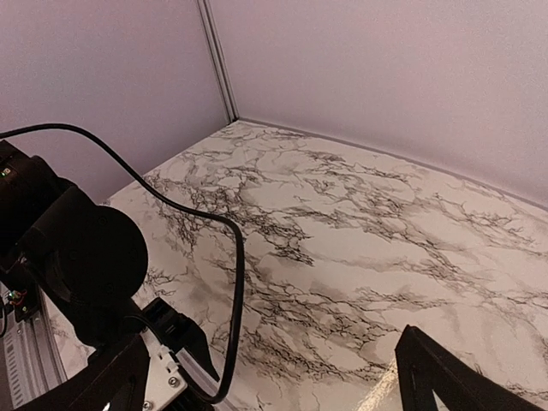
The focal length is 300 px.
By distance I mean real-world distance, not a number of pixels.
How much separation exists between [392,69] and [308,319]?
48.1cm

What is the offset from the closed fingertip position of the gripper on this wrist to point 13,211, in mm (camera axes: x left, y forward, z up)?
(176, 56, 45)

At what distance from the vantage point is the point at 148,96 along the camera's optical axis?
765 millimetres

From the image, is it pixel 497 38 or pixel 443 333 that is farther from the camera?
pixel 497 38

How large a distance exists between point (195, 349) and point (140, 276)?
0.367ft

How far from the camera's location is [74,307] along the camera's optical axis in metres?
0.178

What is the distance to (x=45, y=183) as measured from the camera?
0.175m

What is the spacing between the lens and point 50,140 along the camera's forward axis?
0.591m

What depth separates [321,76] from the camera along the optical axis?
2.117 ft

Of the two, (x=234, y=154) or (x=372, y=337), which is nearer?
(x=372, y=337)

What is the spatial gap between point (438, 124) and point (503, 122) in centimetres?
13.3

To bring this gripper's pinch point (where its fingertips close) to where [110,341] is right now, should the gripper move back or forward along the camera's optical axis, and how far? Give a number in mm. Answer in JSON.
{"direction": "forward", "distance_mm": 97}

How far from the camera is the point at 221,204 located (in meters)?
0.566

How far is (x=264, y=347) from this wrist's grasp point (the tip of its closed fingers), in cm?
25.7

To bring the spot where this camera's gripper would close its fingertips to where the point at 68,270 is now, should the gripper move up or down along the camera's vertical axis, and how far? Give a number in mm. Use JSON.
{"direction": "up", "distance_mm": 18}

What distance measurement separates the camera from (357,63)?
55.7 centimetres

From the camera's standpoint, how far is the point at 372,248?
0.406m

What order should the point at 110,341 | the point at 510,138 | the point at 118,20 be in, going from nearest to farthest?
the point at 110,341, the point at 510,138, the point at 118,20

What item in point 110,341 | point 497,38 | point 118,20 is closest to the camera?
point 110,341

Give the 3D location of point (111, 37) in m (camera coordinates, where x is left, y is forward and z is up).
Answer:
(0.412, 0.622, 0.440)

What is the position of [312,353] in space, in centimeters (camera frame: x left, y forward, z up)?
(-5.1, 30.3, -16.9)

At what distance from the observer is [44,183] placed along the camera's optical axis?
0.569 feet

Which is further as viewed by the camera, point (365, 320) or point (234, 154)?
point (234, 154)

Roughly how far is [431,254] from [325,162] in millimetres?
308

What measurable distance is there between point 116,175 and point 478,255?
0.852m

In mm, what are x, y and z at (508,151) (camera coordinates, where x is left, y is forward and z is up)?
(-438, 407, 94)

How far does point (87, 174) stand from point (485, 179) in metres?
0.942
